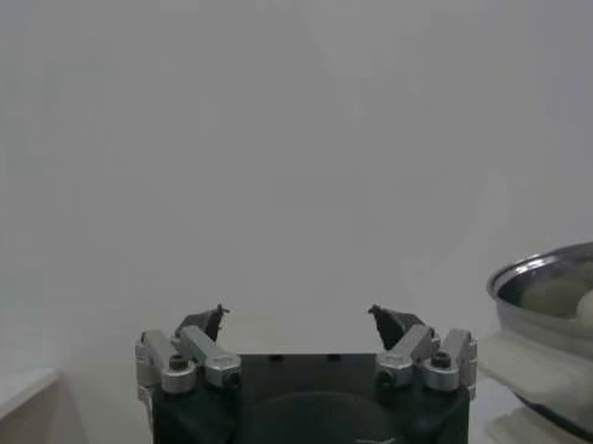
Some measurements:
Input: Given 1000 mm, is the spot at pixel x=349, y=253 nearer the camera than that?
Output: yes
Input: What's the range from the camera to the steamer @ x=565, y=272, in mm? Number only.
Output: 393
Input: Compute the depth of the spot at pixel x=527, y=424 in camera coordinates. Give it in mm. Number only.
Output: 295
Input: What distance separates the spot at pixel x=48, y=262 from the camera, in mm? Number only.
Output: 613
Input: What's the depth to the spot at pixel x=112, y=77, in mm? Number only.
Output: 581
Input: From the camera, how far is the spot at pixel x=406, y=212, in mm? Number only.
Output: 602
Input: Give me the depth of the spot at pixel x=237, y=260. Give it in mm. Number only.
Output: 611
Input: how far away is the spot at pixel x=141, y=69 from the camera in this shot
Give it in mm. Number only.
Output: 580
